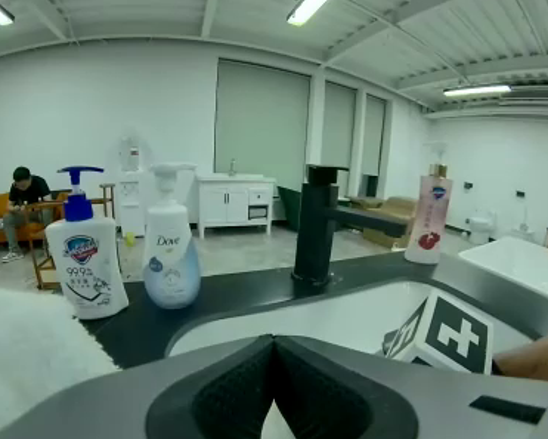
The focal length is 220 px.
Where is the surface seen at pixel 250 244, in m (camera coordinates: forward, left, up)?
(2.755, 0.292, -0.310)

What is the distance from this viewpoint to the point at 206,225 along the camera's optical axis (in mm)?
2900

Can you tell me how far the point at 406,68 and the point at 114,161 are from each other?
490.3 centimetres

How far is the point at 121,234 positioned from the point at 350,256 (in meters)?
3.011

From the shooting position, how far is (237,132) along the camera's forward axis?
3317 mm

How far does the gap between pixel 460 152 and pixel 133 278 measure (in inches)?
244.33

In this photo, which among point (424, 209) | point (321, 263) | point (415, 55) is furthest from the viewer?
point (415, 55)

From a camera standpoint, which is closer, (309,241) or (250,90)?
(309,241)

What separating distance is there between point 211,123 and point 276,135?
42.01 inches

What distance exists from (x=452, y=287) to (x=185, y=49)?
379.7 centimetres

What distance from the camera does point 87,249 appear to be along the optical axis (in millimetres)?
183

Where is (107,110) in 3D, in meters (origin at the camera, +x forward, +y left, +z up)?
(2.481, 2.248, 1.508)

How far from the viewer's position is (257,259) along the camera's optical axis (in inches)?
91.20

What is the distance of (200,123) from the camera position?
9.866 ft

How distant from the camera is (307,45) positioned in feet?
9.866

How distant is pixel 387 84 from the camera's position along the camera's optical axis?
3.742 metres

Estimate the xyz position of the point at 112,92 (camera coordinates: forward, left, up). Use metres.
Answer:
(2.456, 2.172, 1.754)

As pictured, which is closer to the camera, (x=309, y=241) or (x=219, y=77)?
(x=309, y=241)

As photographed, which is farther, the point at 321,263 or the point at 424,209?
the point at 424,209

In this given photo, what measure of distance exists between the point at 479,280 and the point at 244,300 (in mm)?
453

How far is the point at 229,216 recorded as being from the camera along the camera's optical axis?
297.9 centimetres

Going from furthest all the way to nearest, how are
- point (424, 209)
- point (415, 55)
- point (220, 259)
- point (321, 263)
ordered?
point (415, 55) > point (220, 259) > point (424, 209) > point (321, 263)

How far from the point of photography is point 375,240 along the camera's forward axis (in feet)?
10.264
